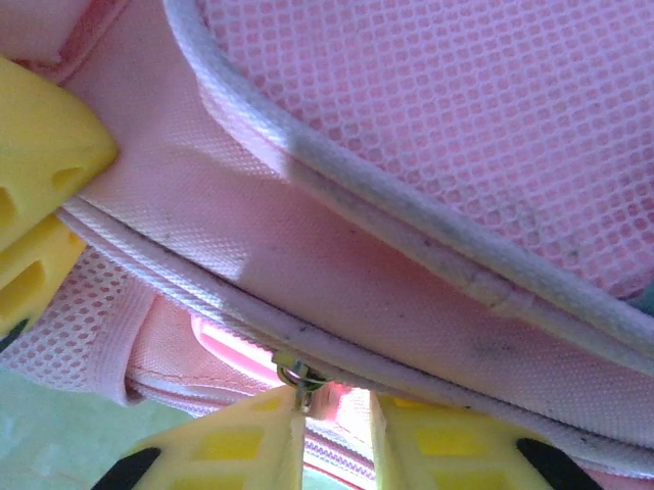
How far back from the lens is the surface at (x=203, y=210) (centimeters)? 6.8cm.
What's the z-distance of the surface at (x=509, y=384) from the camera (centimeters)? 6.9cm.
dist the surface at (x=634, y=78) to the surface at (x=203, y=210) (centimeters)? 7.4cm.
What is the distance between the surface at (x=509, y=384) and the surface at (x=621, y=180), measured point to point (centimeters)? 3.8cm.
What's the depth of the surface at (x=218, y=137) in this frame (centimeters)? 6.8cm.
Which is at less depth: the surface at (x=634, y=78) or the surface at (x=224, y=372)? The surface at (x=634, y=78).
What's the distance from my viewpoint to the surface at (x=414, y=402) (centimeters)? 7.5cm.
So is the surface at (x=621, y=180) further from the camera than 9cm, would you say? No.
